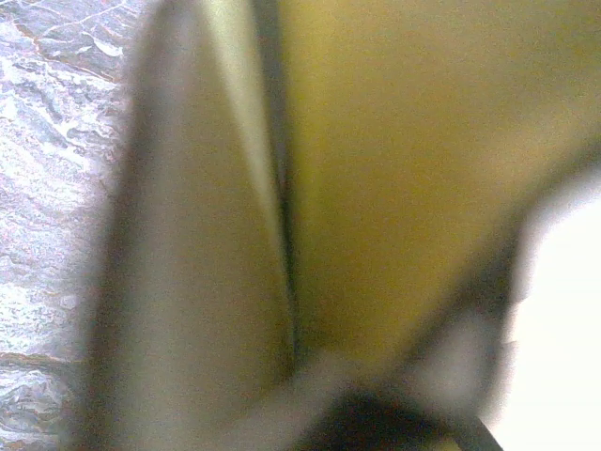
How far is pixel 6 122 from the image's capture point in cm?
29.0

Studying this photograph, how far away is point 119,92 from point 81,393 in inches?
9.58

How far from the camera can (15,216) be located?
0.863 ft

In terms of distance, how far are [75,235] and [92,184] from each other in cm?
4.3

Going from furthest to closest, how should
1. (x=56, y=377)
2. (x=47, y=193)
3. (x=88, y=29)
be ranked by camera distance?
(x=88, y=29), (x=47, y=193), (x=56, y=377)

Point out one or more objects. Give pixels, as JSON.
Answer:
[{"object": "paper box", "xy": [394, 169]}]

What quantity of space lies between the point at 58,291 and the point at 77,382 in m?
0.062

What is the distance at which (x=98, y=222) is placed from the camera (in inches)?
10.76

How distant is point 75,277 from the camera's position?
255mm

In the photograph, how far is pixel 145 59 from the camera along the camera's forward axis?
1.127 feet

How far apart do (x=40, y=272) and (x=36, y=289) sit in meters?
0.013

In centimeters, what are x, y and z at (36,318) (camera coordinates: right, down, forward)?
(-17.7, 6.1, 24.0)

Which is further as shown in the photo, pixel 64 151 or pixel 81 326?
pixel 64 151

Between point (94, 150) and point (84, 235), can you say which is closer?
point (84, 235)

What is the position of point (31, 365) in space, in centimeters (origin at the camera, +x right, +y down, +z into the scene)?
(-17.2, 8.7, 22.9)

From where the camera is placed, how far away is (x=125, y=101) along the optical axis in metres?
0.321

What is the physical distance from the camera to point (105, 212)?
10.93 inches

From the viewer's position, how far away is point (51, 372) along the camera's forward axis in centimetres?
23.0
